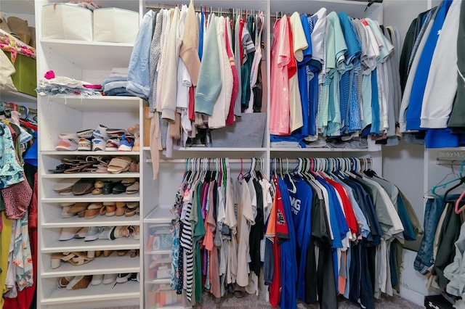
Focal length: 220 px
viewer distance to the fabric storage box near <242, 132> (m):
1.41
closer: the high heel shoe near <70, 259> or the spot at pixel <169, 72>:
spot at pixel <169, 72>
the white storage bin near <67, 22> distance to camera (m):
1.30
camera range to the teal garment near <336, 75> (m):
1.32
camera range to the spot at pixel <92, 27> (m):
1.35
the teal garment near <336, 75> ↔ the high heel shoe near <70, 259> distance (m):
2.02
